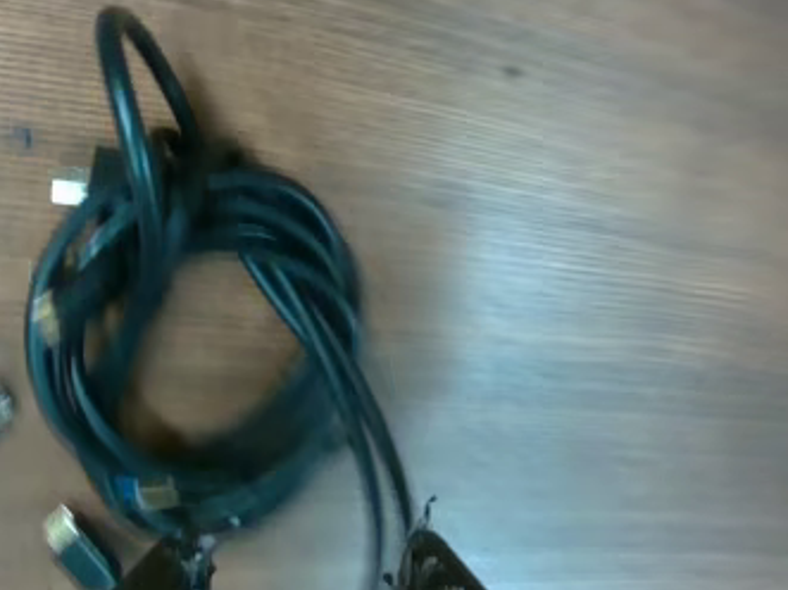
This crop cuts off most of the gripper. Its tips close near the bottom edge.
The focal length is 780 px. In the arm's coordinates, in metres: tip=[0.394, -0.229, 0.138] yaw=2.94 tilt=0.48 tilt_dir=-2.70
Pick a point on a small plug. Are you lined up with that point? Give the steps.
Small plug: pixel (72, 548)
Spot straight below the gripper: (121, 326)
Offset right in the image ≈ -0.016 m
Offset up in the image ≈ -0.072 m
Image right, in the arm's axes = (cos(yaw), sin(yaw)) = (cos(2.94), sin(2.94)) = (-0.980, 0.200)
Image up, in the arm's axes = (-sin(yaw), cos(yaw)) = (-0.200, -0.980)
Move = offset right × image right + offset up × image up = -0.016 × (-0.980, 0.200) + (-0.072) × (-0.200, -0.980) = (0.030, 0.067) m
New position = tip + move = (0.394, -0.229) + (0.030, 0.067) = (0.424, -0.162) m
Distance to move = √(0.030² + 0.067²) = 0.073 m
Lined up (within 0.02 m)? 0.073 ≥ 0.02, so no
